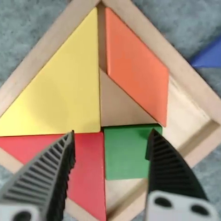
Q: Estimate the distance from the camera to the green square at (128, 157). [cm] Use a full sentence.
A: From the viewpoint of this photo, the green square at (128, 157) is 12.6 cm away.
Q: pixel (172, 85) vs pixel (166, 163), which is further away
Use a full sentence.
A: In this photo, of pixel (172, 85) and pixel (166, 163), the more distant one is pixel (172, 85).
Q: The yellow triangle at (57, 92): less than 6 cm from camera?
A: Nope.
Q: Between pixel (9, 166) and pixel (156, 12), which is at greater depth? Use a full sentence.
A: Comparing how far pixel (9, 166) and pixel (156, 12) are from the camera, the farther is pixel (9, 166).
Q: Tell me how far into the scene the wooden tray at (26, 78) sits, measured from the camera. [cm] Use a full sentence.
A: The wooden tray at (26, 78) lies at roughly 10.6 cm from the camera.
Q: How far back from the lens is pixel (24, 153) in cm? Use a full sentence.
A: As far as I can tell, pixel (24, 153) is 12.2 cm from the camera.
